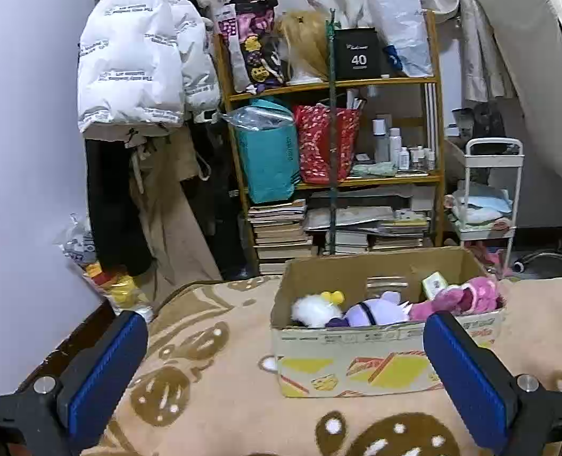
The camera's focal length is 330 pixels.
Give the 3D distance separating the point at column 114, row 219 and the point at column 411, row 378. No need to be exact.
0.92 m
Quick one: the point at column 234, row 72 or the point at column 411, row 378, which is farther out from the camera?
the point at column 234, row 72
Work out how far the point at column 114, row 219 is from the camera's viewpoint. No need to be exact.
0.93 m
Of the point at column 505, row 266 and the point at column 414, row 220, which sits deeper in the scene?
the point at column 414, row 220
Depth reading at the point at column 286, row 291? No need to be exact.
0.40 m
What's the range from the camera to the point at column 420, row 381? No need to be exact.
0.31 m
